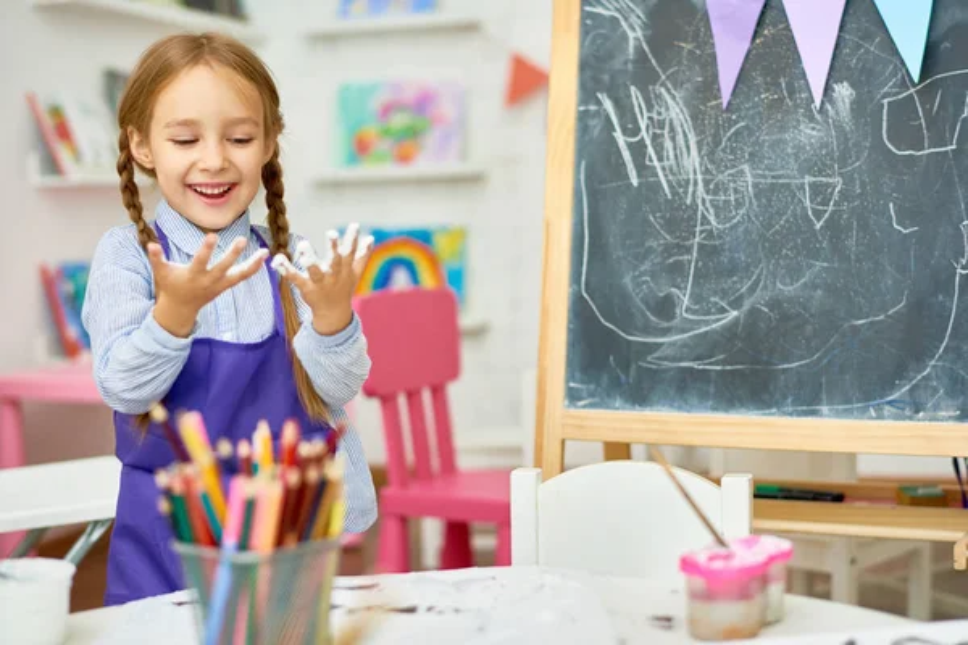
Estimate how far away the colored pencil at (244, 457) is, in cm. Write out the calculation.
Opposite edges: (243, 439), (246, 476)
True size across the line of sight: about 2.7 cm
Size in pixels = sqrt((246 - 243)^2 + (476 - 439)^2) = 37 px
Focal length: about 2040 px
Depth = focal length * true size / size in pixels = 2040 * 2.7 / 37 = 148.9 cm
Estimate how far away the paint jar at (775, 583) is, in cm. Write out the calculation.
Opposite edges: (746, 535), (779, 621)
True size across the line of sight: about 7.4 cm
Size in pixels = sqrt((779 - 746)^2 + (621 - 535)^2) = 92 px
Depth = focal length * true size / size in pixels = 2040 * 7.4 / 92 = 164.1 cm
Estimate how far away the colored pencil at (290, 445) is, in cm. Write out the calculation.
Opposite edges: (293, 419), (286, 465)
True size across the line of sight: about 3.4 cm
Size in pixels = sqrt((293 - 286)^2 + (465 - 419)^2) = 47 px
Depth = focal length * true size / size in pixels = 2040 * 3.4 / 47 = 147.6 cm
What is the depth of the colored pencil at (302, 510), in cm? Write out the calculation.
Opposite edges: (314, 465), (293, 544)
True size across the line of sight: about 5.9 cm
Size in pixels = sqrt((314 - 293)^2 + (544 - 465)^2) = 82 px
Depth = focal length * true size / size in pixels = 2040 * 5.9 / 82 = 146.8 cm
